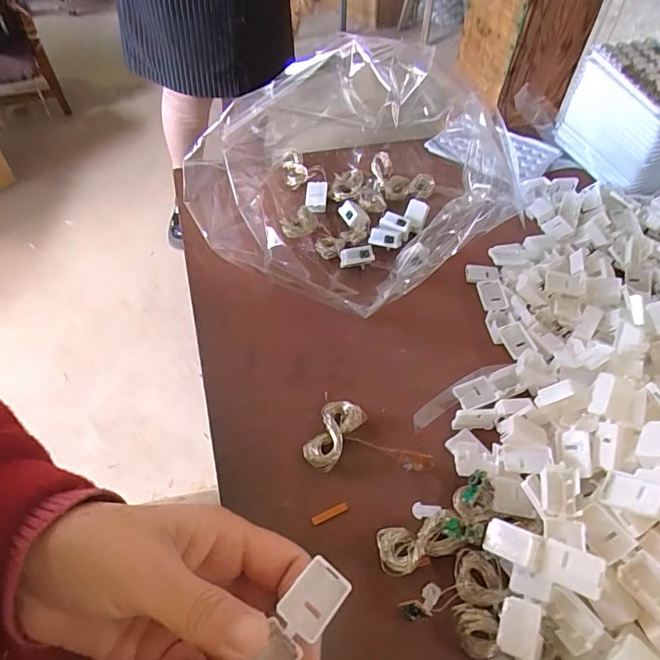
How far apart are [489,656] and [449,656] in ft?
0.065

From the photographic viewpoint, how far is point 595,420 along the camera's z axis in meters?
0.288

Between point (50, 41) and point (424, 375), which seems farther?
point (50, 41)

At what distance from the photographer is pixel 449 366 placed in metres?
0.356

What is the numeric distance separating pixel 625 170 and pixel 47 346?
1320mm

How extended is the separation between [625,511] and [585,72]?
45.0 centimetres

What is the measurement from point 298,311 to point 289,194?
0.168 m

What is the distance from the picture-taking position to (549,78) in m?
1.100

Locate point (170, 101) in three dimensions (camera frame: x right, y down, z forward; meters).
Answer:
(-0.388, -0.556, 1.163)

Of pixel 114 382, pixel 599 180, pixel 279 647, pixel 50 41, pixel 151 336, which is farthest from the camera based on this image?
pixel 50 41

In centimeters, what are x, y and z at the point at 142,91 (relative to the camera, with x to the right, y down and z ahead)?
(-71.9, -91.3, 182.9)

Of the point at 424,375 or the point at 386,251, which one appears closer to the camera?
the point at 424,375

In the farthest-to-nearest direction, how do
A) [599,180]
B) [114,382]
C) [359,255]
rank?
[114,382]
[599,180]
[359,255]

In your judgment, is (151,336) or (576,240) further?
(151,336)

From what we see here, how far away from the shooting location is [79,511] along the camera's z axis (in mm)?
208

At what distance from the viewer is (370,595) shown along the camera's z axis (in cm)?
25.7

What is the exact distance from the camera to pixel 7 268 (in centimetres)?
143.8

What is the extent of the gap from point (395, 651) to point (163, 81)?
1238mm

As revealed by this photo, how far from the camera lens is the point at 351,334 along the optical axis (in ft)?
1.181

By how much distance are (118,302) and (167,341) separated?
0.210 metres

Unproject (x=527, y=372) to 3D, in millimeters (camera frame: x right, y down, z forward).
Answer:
(139, 30, 336)

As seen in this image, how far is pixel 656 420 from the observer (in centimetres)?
26.9

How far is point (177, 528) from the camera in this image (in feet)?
0.675
